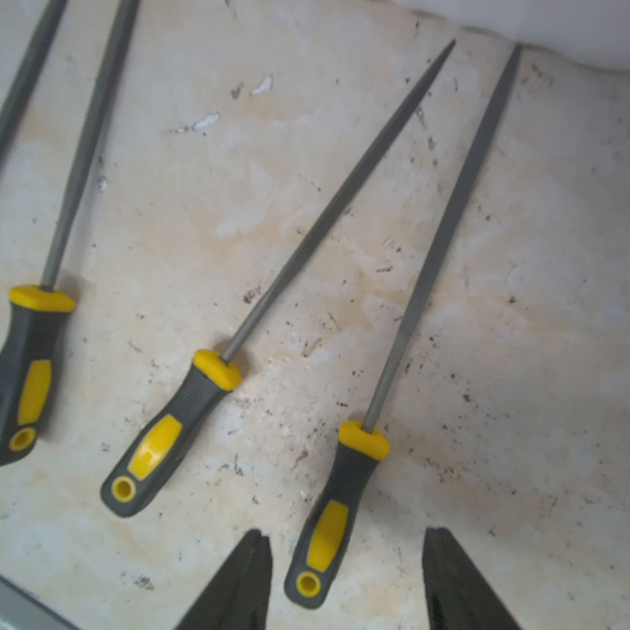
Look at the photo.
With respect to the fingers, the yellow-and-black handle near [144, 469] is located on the left.
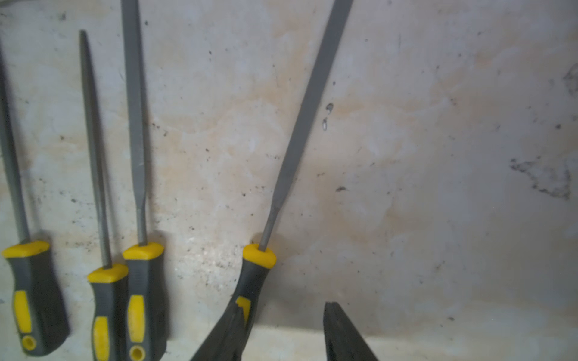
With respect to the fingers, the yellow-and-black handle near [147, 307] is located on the left.
